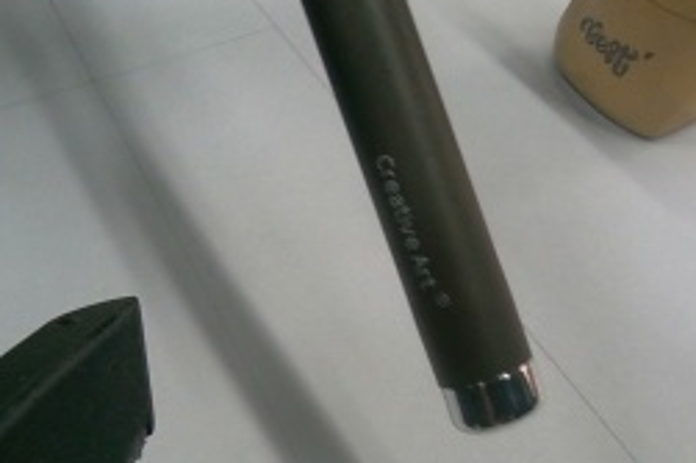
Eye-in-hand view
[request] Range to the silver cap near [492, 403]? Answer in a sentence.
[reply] It's about 10.5 centimeters away.
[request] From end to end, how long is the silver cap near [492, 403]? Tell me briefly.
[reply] 1.6 centimeters or so.
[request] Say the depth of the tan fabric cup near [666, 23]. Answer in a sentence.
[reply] The camera is 23.3 centimeters from the tan fabric cup near [666, 23].
